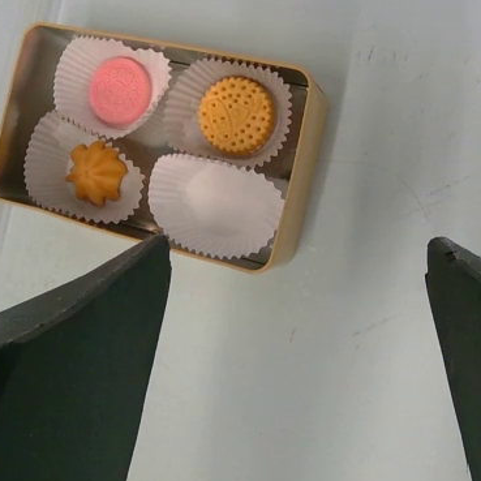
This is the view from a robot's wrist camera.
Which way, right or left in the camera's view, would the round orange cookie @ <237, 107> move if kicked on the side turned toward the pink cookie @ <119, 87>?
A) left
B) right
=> B
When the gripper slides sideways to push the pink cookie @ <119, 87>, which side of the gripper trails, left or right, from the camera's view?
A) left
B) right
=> B
